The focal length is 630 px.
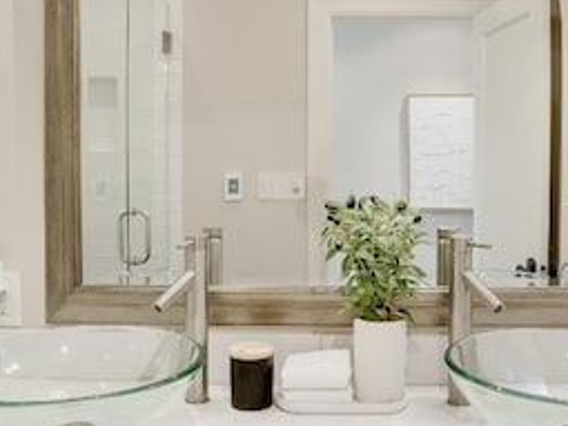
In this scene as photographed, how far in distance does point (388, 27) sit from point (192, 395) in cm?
81

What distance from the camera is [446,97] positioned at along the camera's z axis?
123 cm

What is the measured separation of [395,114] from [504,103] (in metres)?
0.22

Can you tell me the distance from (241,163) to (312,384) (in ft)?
1.49

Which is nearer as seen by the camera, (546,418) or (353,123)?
(546,418)

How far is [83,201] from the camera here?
1.34m

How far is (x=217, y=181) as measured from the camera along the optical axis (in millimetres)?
1308

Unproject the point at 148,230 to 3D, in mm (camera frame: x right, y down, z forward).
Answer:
(-278, 34, 1343)

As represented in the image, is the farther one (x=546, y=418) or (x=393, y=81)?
(x=393, y=81)

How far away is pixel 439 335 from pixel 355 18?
0.67 metres

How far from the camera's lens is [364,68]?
126 cm

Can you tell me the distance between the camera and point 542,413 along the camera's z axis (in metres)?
0.86

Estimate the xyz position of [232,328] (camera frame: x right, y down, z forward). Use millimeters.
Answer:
(-100, 234, 1320)

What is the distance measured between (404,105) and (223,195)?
1.34 ft

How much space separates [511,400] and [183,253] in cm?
68

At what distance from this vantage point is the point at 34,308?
1.36 metres

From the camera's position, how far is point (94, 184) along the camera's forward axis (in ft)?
4.39

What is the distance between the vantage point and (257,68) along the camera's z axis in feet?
4.23

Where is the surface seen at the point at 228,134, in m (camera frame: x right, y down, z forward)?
(-0.11, -0.16, 1.31)

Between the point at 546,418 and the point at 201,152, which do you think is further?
the point at 201,152

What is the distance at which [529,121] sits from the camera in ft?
4.09
